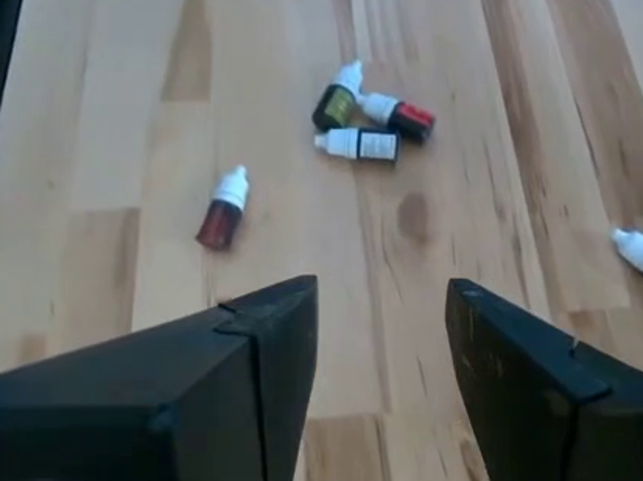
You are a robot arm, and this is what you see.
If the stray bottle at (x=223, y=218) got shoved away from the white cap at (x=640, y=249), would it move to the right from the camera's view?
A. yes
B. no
B.
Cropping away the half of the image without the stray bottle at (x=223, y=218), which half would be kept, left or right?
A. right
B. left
B.
